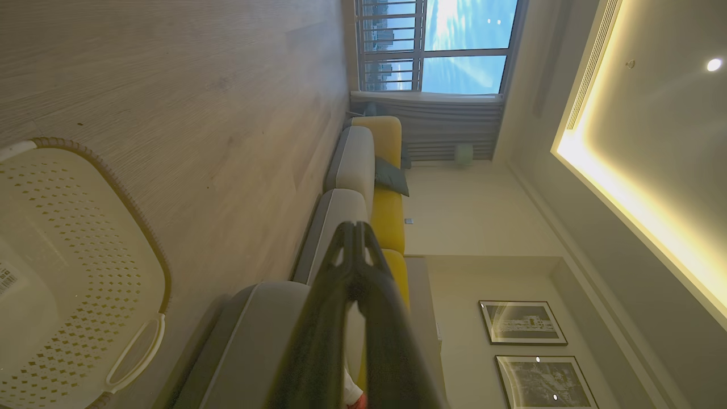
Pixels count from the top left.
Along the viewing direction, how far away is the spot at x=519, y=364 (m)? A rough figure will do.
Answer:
2.14 meters
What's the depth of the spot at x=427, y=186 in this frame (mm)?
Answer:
3648 millimeters
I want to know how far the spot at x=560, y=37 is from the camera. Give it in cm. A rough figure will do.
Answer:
320 centimeters
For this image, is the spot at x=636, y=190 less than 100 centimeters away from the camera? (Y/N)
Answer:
N
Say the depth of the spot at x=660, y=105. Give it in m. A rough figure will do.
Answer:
2.32 meters
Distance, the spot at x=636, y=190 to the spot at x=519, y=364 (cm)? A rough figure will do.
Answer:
195 centimeters
